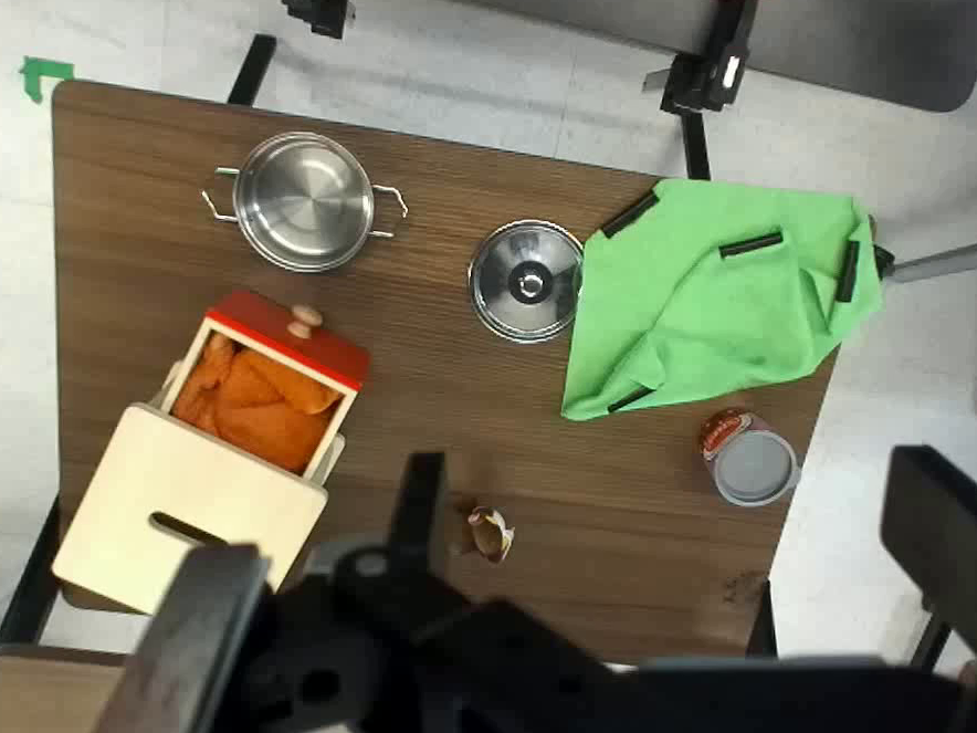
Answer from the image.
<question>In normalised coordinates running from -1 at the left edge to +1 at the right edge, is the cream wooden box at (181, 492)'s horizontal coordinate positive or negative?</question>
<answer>Negative.</answer>
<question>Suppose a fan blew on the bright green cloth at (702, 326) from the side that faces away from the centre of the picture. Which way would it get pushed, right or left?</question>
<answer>Left.</answer>
